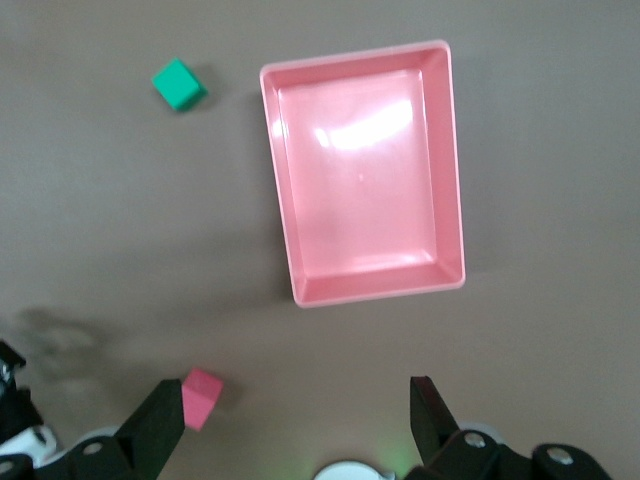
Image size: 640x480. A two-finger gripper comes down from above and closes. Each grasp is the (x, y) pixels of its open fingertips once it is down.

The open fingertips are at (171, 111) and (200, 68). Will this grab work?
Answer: Yes

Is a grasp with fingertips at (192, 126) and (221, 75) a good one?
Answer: No

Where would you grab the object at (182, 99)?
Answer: [[165, 103], [202, 71]]

